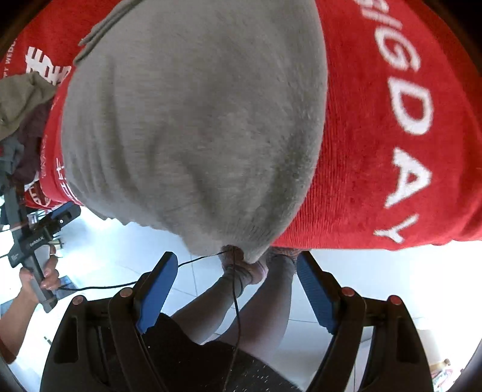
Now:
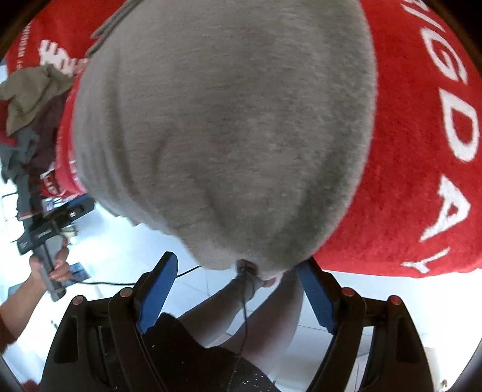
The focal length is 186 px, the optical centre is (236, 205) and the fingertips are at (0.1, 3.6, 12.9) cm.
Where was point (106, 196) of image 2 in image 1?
[98, 196]
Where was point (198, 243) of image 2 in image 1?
[189, 226]
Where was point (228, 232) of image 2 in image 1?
[215, 212]
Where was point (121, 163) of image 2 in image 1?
[116, 161]
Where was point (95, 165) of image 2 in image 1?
[88, 166]
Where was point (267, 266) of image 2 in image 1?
[251, 244]
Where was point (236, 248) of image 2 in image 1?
[223, 228]
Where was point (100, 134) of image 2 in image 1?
[93, 136]
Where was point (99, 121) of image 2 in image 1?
[93, 123]
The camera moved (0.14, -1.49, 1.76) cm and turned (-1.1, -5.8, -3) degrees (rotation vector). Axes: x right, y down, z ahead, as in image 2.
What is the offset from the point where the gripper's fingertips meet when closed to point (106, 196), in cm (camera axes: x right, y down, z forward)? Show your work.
In image 1: (98, 196)
Lens distortion: too large to triangulate
Depth ≈ 20.7 cm
Right of the camera ≈ -17.7 cm
Down from the camera ≈ -1.3 cm
From the fingertips = (right, down, depth) − fingertips = (-17.7, -1.3, 20.7) − (0.1, 3.6, 12.9) = (-17.8, -4.9, 7.8) cm
Between the fingers? no
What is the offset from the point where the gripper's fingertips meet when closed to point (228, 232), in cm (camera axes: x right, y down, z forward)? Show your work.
In image 1: (215, 212)
Lens distortion: small
With the camera's turn undone = (215, 212) rotated by (1.1, 5.8, 3) degrees = (234, 208)
Parallax in y = 208 − 232 = -24 px
Pixels from centre = 208 − 205 = 3 px
Depth = (focal length × move down − pixels from centre × move ahead) / parallax = (186 × (-1.49) − 3 × 1.76) / (-24) = (-277.14 − 5.28) / (-24) = -282.42 / (-24) = 11.8 cm
Right of the camera = (x − centre x) × depth / focal length = (228 − 236) × 11.8 / 186 = -0.5 cm
Down from the camera = (y − centre y) × depth / focal length = (232 − 205) × 11.8 / 186 = 1.7 cm
From the fingertips = (right, down, depth) − fingertips = (-0.5, 1.7, 11.8) − (0.1, 3.6, 12.9) = (-0.6, -1.9, -1.1) cm
Between the fingers? no
